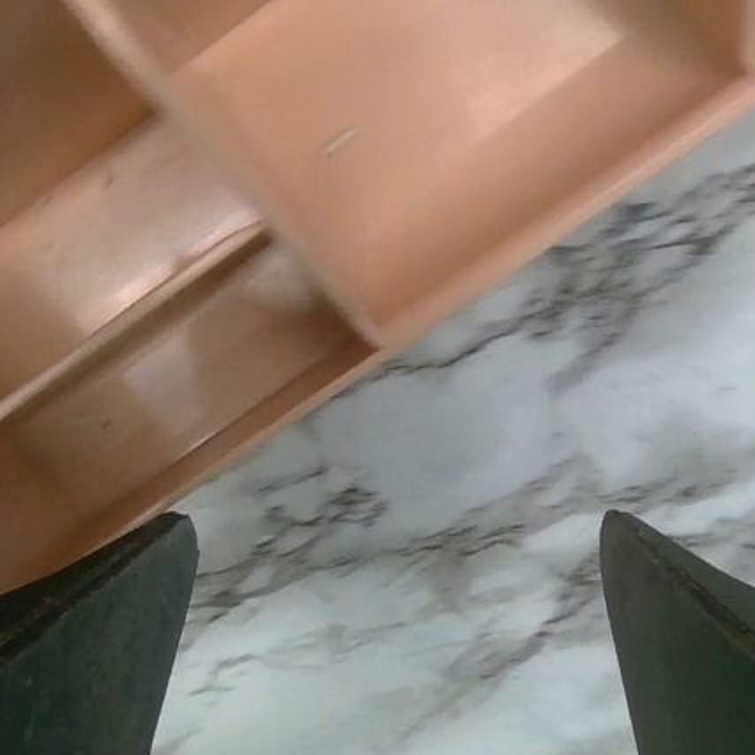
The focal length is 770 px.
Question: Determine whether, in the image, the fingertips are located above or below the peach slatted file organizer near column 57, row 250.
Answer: below

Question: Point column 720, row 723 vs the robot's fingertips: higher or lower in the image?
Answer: lower

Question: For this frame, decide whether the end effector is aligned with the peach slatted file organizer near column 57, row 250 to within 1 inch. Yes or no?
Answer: no

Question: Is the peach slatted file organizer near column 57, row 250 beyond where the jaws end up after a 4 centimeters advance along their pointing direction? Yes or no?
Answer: yes

